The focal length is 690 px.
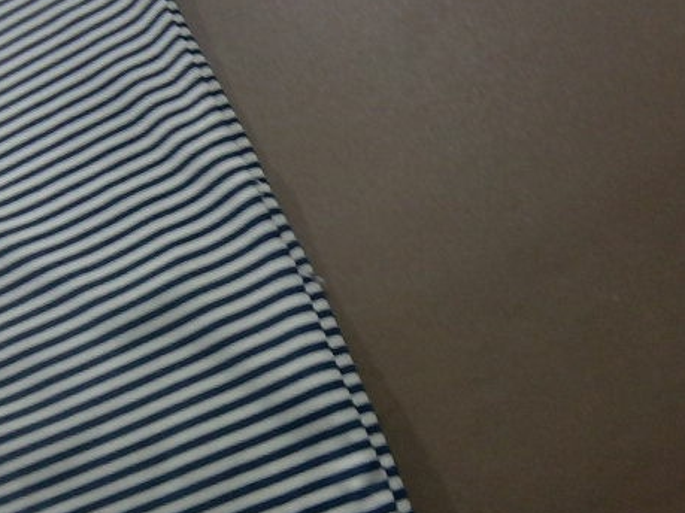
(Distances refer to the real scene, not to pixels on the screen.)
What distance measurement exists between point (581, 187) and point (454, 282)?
0.05m

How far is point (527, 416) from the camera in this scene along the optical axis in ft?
0.65

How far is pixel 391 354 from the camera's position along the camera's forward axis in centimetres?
21.0

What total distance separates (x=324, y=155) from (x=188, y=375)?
0.08 m

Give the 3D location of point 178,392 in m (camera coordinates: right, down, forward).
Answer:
(-0.052, 0.044, 0.219)

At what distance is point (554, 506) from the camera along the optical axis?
0.19 metres

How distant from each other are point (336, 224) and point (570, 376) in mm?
84

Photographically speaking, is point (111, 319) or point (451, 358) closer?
point (451, 358)

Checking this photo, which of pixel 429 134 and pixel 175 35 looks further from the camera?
pixel 175 35

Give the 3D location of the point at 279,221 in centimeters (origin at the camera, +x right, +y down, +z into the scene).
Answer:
(-2.0, -1.1, 22.3)

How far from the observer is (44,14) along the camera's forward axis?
26.3 cm

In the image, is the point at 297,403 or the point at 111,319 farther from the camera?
the point at 111,319

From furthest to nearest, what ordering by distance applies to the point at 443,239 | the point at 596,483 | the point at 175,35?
the point at 175,35 > the point at 443,239 > the point at 596,483

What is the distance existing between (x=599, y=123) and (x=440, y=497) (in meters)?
0.12

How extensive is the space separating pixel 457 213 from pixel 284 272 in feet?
0.19

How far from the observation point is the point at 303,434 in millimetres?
206

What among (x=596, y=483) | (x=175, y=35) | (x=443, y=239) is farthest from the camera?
(x=175, y=35)

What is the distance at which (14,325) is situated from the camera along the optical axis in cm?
23.9

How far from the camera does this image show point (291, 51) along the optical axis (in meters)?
0.24

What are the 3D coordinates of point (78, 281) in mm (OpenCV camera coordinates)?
(-92, 9, 236)

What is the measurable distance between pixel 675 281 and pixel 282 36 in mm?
148

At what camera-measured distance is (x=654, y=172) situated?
20.5cm

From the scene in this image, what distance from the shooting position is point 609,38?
8.52 inches
